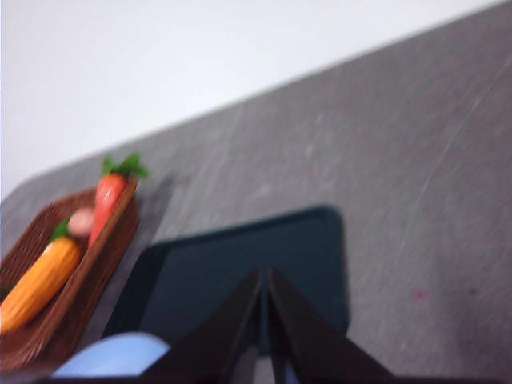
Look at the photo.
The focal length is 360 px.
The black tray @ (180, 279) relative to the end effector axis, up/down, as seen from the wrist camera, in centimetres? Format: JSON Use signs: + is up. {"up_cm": -17.2}
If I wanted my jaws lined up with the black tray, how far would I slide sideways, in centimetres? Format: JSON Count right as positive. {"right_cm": -9.4}
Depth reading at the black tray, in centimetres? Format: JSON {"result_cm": 41.2}
